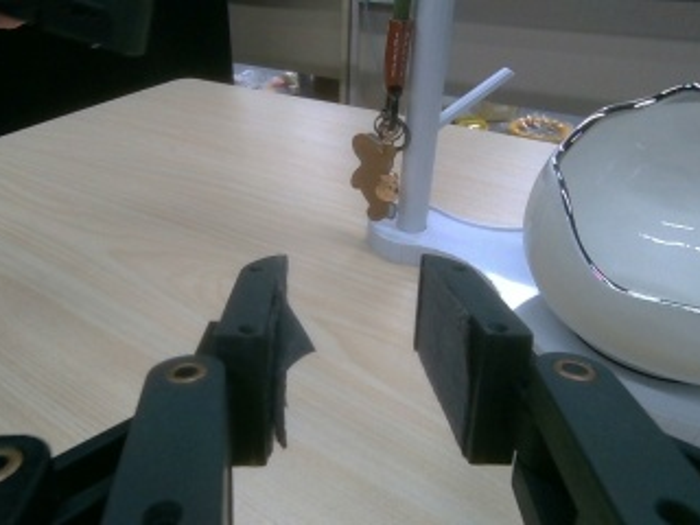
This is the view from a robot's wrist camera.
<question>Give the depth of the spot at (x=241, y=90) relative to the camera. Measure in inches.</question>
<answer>It's roughly 24.2 in from the lens.</answer>
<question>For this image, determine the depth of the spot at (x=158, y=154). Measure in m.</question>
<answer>It's roughly 0.444 m from the lens.</answer>
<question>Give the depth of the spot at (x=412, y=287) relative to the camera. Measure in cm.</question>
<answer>That's 29.3 cm.</answer>
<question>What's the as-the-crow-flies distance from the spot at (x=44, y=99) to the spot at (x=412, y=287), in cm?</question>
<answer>I get 96.4 cm.</answer>
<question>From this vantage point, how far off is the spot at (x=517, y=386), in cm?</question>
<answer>I'd say 7.6 cm.</answer>
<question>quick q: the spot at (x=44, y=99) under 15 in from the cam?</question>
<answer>no</answer>
